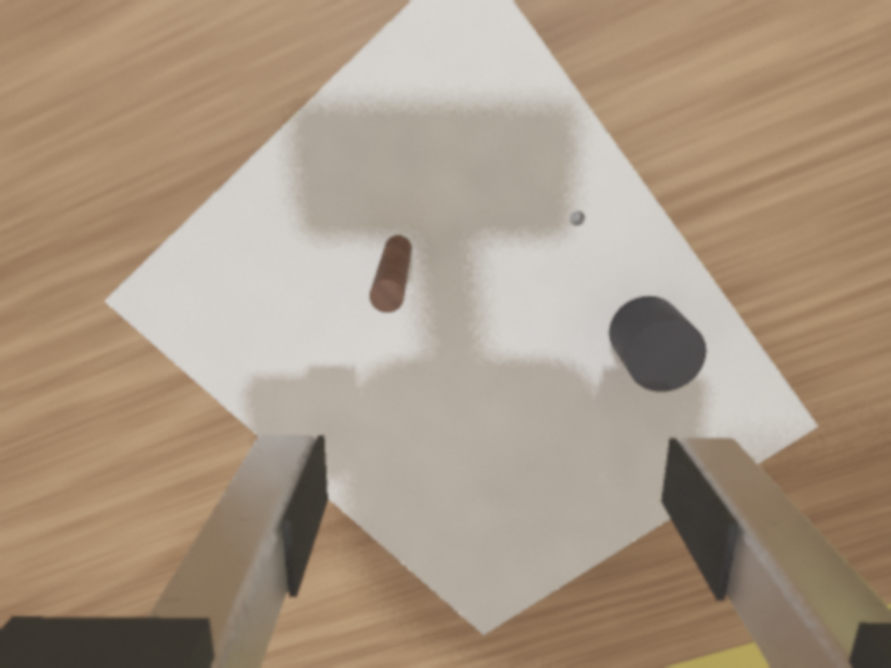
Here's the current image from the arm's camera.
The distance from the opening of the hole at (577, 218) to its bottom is 0.6 cm.
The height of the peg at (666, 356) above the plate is 1.9 cm.
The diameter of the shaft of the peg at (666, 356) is 2.1 cm.
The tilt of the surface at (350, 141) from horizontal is 0°.
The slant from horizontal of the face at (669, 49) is 0°.
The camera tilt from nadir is 23°.
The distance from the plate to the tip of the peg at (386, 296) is 4.1 cm.
